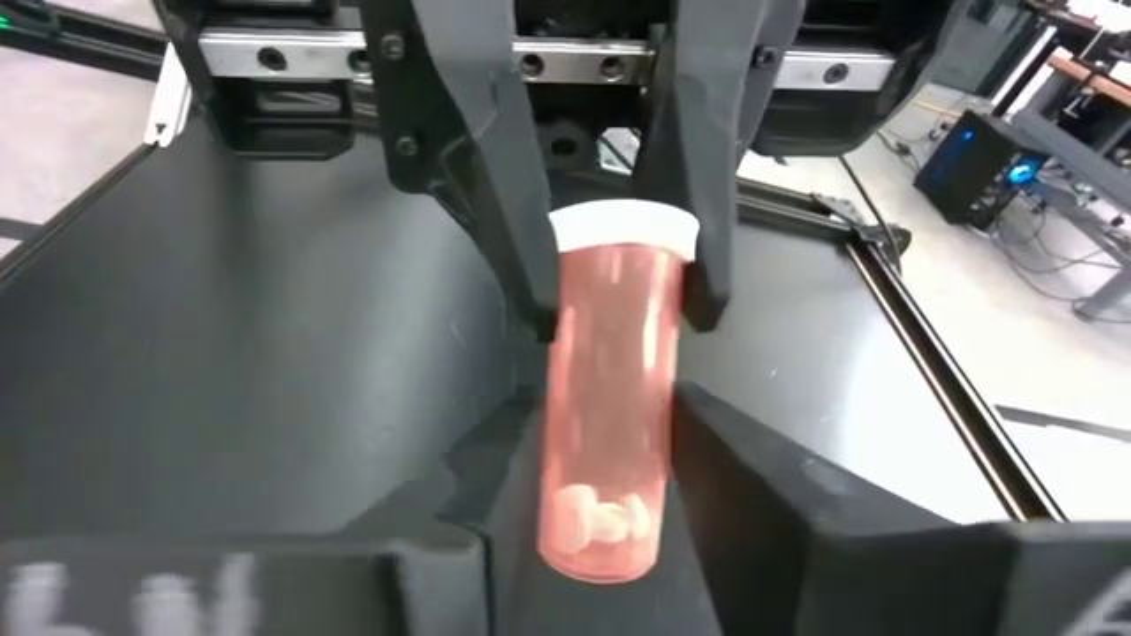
will need to grip the bottle near (x=610, y=416), how wide is it
Measure in centimeters.
Answer:
2.2
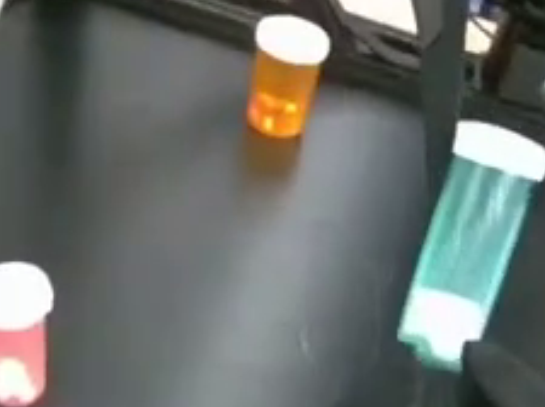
will need to grip the teal-bodied bottle near (x=466, y=253), how wide is it
Measure in centimeters.
Answer:
2.2
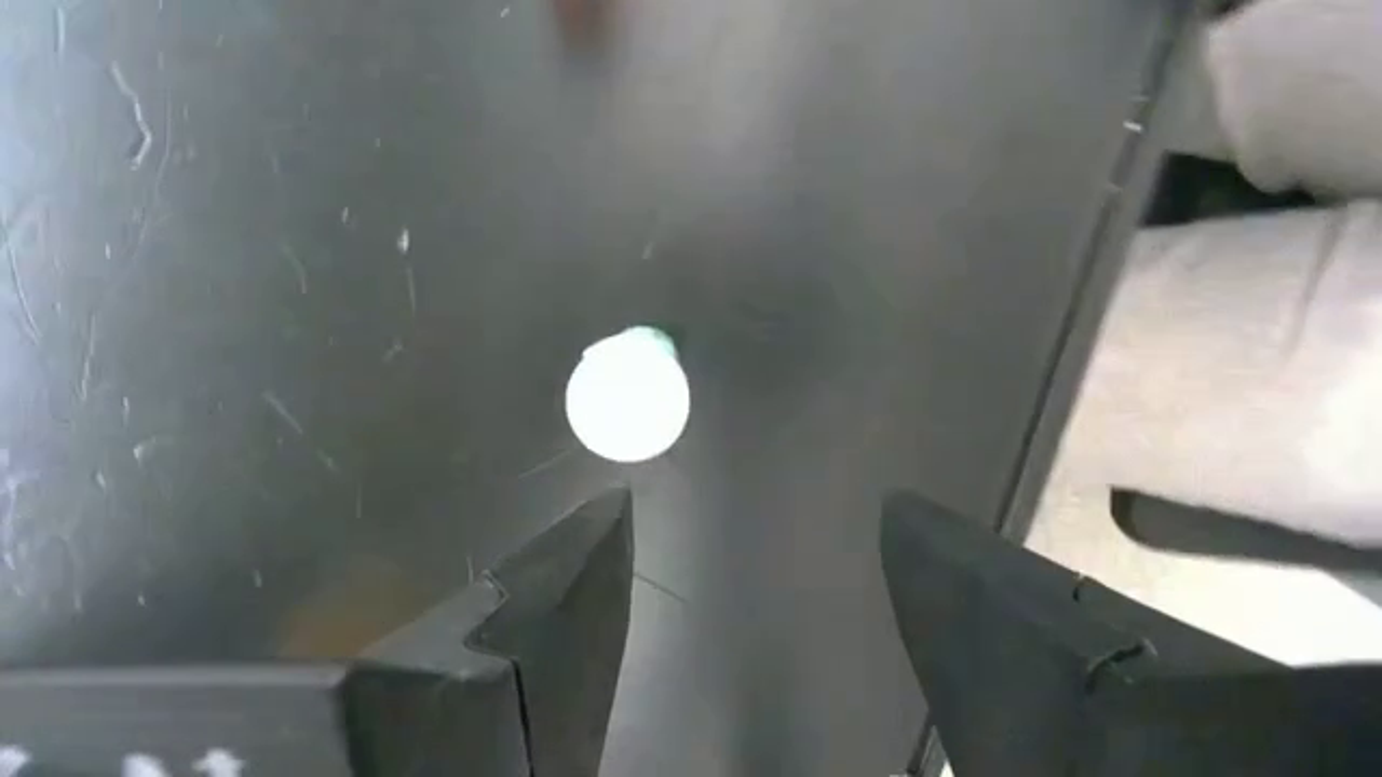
will need to grip the white-capped bottle near (x=629, y=404), how wide is it
Measure in centimeters.
Answer:
2.8
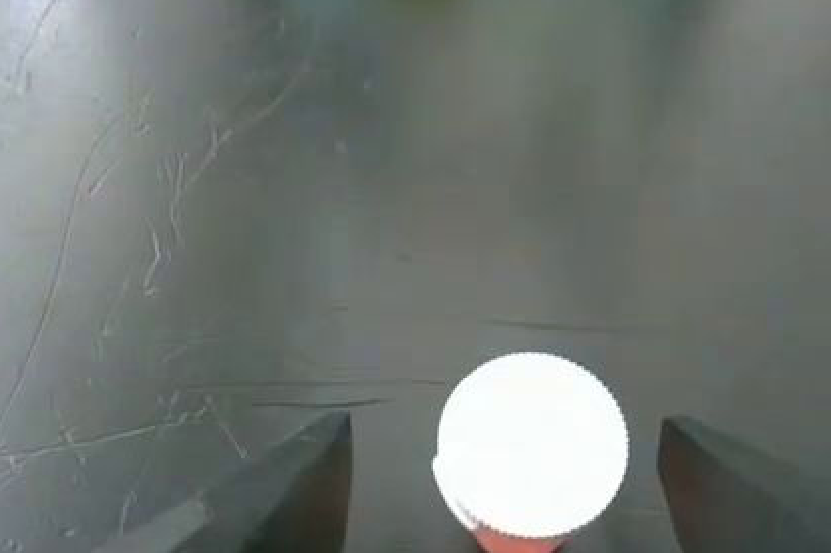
will need to grip the white cap near (x=530, y=443), how wide is it
Measure in centimeters.
Answer:
2.8
